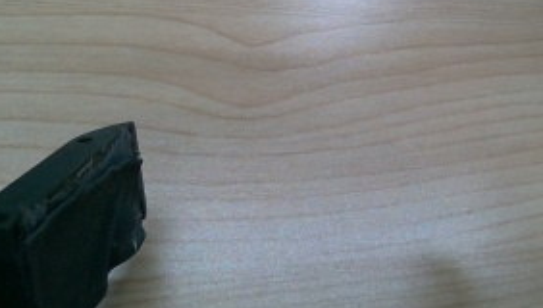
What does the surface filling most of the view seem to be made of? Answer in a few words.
Wood, or a wood-look laminate

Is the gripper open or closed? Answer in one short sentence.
I can't tell, because only one dark finger is visible at the left edge.

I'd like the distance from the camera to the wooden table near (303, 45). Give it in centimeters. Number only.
13.7

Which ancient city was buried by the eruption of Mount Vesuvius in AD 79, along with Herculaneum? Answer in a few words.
Pompeii

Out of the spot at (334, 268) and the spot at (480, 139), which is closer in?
spot at (334, 268)

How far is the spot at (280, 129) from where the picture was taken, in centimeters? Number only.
12.0

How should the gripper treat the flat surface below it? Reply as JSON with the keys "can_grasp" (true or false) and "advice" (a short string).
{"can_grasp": false, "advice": "Don't try to pick it up; avoid pressing or scraping the finger against it."}

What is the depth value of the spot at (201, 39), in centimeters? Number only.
13.4

